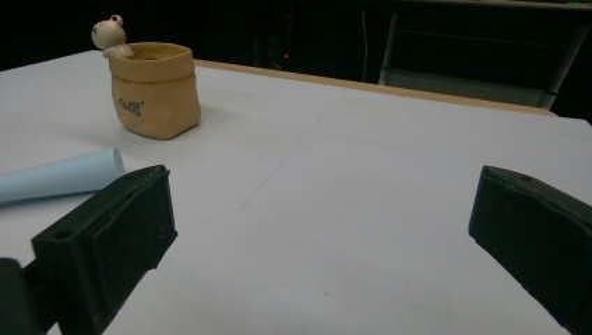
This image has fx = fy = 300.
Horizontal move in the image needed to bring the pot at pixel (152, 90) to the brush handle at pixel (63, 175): left.
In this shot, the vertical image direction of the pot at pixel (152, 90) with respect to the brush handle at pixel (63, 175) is up.
